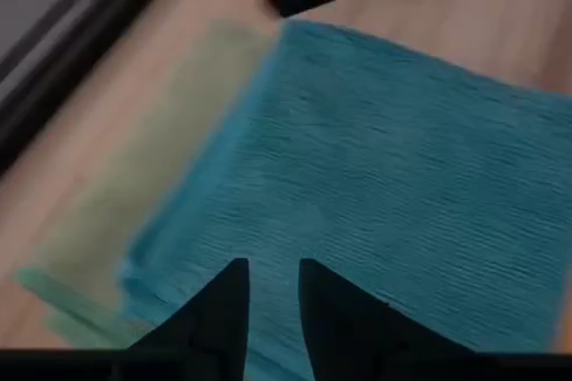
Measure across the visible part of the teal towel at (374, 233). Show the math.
Real size ≈ 13.8 cm
Edges: (190, 172), (563, 296)
Apparent size = √((563 − 190)² + (296 − 172)²) = 393 px
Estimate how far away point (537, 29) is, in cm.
23.4
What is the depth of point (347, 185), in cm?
14.6
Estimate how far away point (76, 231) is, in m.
0.14
